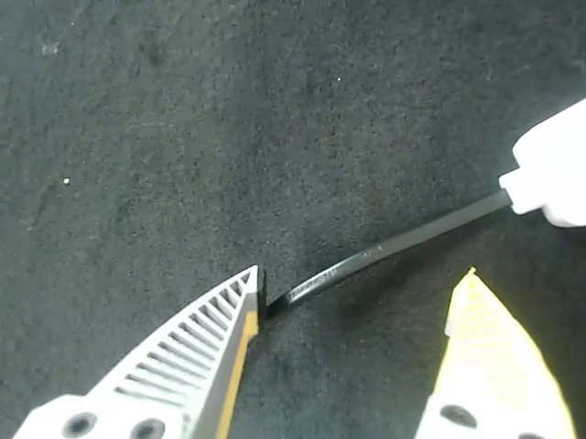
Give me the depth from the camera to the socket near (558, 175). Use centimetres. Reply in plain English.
I'd say 10.4 centimeters.
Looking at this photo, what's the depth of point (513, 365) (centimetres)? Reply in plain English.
Depth: 8.5 centimeters.
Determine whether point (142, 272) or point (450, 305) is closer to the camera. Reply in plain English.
point (450, 305)
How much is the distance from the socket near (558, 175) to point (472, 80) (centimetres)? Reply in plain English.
I'd say 3.8 centimeters.
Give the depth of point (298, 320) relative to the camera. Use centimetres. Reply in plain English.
About 13.3 centimeters from the camera.
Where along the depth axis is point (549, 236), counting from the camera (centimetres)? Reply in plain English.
Close to 11.6 centimeters.
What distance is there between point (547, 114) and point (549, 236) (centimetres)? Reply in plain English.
Roughly 3.4 centimeters.
